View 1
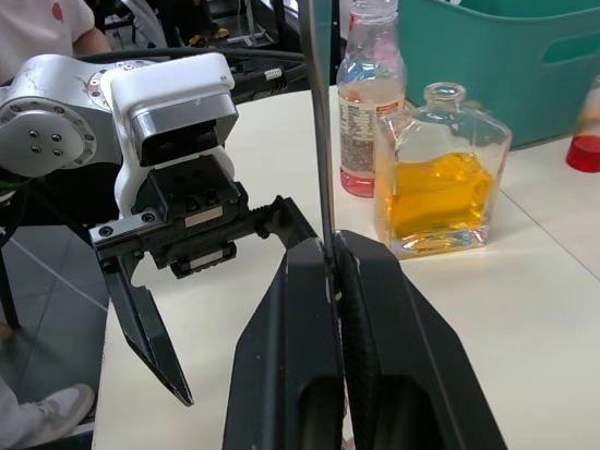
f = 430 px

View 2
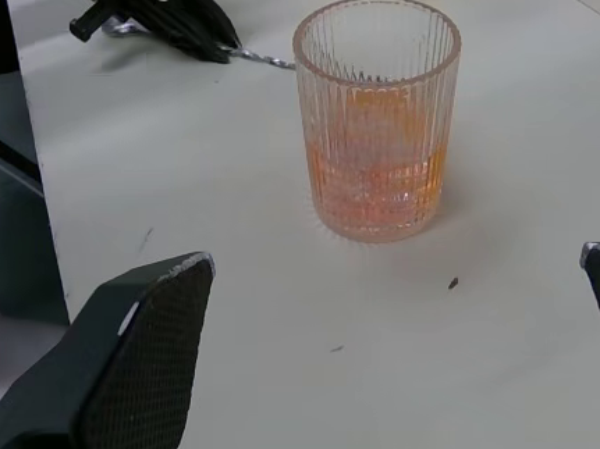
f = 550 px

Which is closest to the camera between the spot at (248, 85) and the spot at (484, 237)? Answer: the spot at (484, 237)
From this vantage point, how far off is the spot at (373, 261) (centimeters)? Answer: around 26 cm
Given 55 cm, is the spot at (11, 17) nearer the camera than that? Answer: yep
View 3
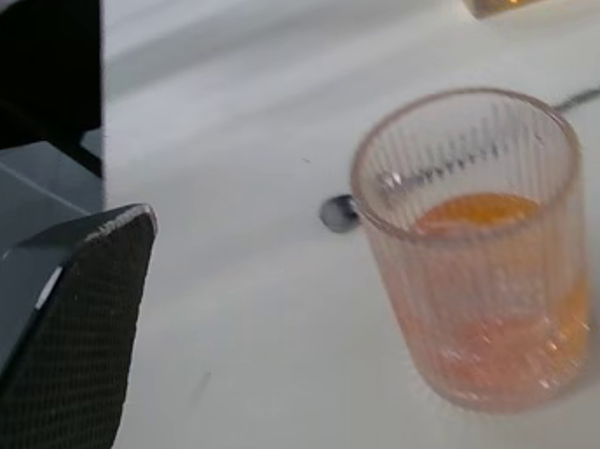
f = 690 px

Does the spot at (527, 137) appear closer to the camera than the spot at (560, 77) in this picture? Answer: yep
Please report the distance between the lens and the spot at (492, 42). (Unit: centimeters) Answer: around 39 cm
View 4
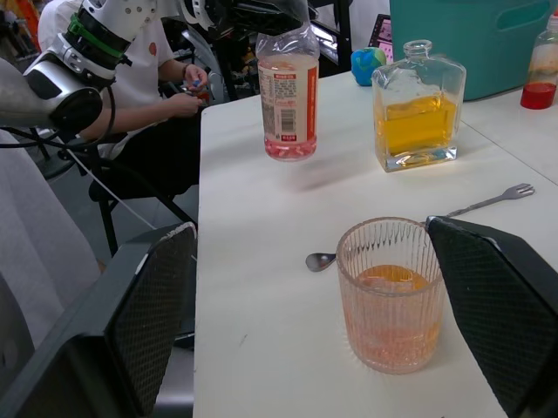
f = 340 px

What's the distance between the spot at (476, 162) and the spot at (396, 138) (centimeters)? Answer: around 10 cm
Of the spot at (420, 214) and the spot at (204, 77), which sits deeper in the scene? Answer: the spot at (204, 77)
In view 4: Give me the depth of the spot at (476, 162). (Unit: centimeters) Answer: around 41 cm
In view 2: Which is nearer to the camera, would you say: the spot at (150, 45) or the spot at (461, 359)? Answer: the spot at (461, 359)
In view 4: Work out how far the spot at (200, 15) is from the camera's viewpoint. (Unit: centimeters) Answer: around 35 cm
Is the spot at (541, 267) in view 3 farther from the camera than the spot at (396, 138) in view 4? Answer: nope
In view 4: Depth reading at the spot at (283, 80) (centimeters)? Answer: around 35 cm
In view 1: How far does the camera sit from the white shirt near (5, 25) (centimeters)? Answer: around 82 cm
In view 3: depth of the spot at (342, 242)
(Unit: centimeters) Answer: around 31 cm
